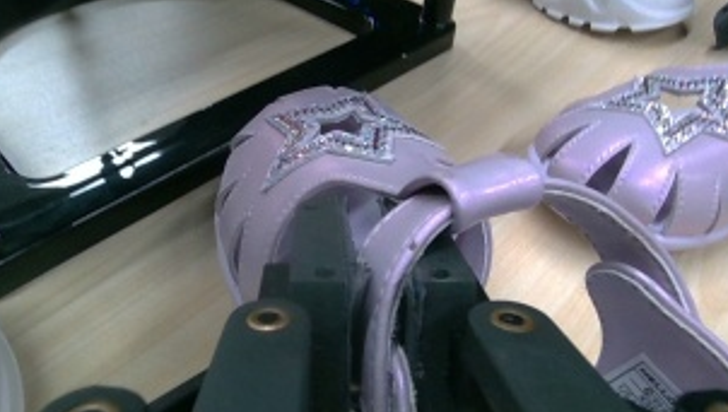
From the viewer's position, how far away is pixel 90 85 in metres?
0.243

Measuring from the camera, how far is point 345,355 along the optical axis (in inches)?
3.06

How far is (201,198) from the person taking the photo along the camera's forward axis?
0.651 ft

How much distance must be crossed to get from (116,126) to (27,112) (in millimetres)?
44

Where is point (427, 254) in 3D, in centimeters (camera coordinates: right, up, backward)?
(1.0, -0.8, -8.7)

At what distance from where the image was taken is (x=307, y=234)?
9.0 cm

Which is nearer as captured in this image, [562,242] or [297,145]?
[297,145]

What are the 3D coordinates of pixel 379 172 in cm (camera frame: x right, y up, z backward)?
(0.3, 0.7, -10.1)

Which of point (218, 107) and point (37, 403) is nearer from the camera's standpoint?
point (37, 403)

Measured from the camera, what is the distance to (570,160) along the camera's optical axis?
18.8 centimetres

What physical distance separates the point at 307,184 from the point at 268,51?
0.193 m

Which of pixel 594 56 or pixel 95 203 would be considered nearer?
pixel 95 203

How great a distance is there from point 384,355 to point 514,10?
314mm

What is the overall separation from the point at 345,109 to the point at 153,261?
0.289 feet

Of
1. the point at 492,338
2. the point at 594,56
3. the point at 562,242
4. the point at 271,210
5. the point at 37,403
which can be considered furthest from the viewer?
the point at 594,56

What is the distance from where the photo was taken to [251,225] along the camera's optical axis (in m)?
0.123

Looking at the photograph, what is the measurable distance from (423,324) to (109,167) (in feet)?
0.497

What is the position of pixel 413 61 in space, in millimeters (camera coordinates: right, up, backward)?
(25, 76, -277)

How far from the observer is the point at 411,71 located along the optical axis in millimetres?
279

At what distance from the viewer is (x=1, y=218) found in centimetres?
16.4

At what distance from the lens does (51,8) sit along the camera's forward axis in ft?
0.364

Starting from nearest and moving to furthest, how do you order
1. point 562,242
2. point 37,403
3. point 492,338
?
point 492,338
point 37,403
point 562,242

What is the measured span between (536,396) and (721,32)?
0.341 meters
